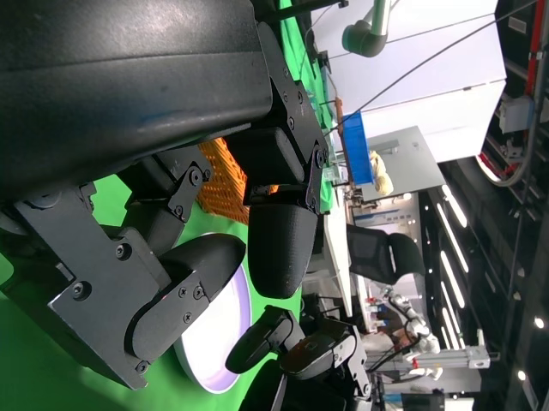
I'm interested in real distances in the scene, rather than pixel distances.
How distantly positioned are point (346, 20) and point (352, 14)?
4.2 cm

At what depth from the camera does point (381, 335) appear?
2.782m

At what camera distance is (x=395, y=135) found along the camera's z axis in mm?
1649

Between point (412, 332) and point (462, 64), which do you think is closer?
point (462, 64)

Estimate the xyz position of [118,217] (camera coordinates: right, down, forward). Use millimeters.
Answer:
(-158, 10, 327)

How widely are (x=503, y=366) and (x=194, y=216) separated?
5.990 meters

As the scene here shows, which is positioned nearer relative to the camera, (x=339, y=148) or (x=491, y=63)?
(x=339, y=148)

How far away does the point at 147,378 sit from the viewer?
12.80 inches

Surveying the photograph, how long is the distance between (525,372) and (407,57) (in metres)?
4.693

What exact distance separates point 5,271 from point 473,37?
2.265 m

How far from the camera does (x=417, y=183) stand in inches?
54.72

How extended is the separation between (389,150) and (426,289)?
4269mm

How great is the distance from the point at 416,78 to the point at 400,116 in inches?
9.37

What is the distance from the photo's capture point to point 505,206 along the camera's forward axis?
4485 millimetres

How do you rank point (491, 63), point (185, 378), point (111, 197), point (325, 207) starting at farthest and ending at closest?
point (491, 63) → point (325, 207) → point (185, 378) → point (111, 197)

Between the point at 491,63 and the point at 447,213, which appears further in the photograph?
the point at 447,213

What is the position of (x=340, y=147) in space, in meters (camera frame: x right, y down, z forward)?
(0.218, -0.215, 1.233)

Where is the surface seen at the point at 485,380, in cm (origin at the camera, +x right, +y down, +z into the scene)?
(301.2, 256.7, 488.2)

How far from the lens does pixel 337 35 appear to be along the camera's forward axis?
186.1cm

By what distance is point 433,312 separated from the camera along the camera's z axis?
5108 millimetres

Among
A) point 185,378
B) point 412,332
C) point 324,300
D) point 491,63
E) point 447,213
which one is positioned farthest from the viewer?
point 447,213

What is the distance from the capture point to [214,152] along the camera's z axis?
1.263 feet

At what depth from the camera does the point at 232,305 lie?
50.6 centimetres
